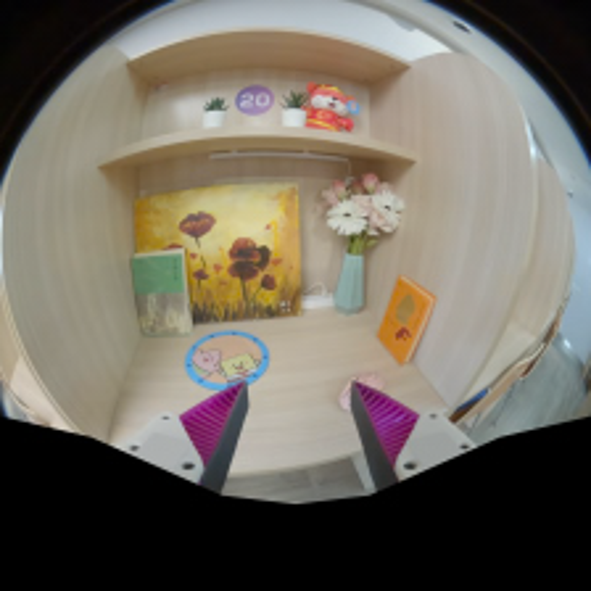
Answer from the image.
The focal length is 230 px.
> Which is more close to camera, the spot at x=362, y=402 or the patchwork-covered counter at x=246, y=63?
no patchwork-covered counter in this image
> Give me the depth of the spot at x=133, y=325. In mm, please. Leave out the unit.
535
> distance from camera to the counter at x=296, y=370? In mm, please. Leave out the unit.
519
